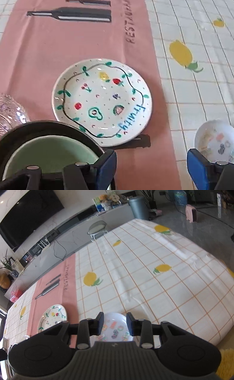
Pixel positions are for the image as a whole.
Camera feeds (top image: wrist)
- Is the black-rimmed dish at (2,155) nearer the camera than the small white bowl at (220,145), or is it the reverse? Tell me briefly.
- Looks like the black-rimmed dish.
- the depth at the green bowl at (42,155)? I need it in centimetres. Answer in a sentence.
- It's 19.4 cm away.
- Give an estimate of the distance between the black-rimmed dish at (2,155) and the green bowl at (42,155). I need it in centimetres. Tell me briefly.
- About 4.0 cm apart.
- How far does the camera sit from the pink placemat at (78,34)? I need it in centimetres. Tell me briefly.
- 39.1 cm from the camera.
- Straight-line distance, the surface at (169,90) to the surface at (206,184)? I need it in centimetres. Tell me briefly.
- Around 27.1 cm, point to point.
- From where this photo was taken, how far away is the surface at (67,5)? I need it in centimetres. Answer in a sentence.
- The surface at (67,5) sits about 43.0 cm away.
